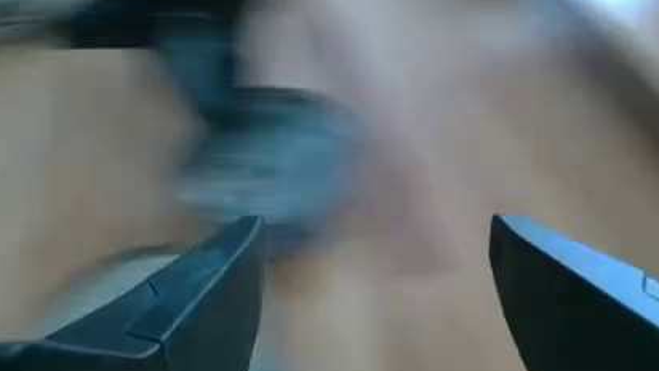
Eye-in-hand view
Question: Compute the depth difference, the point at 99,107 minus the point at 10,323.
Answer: 8.6 cm

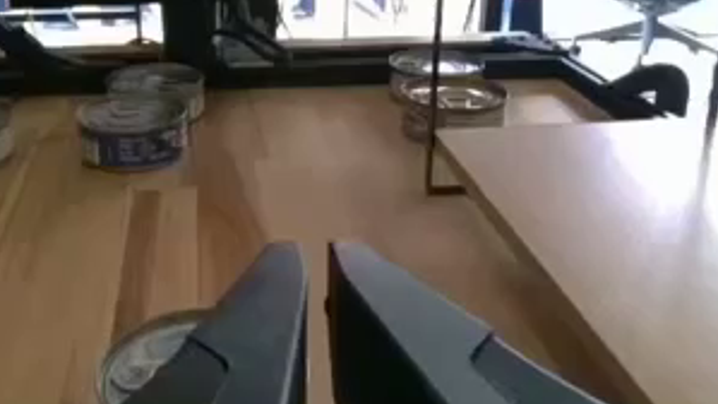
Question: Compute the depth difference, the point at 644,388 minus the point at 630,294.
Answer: -5.6 cm

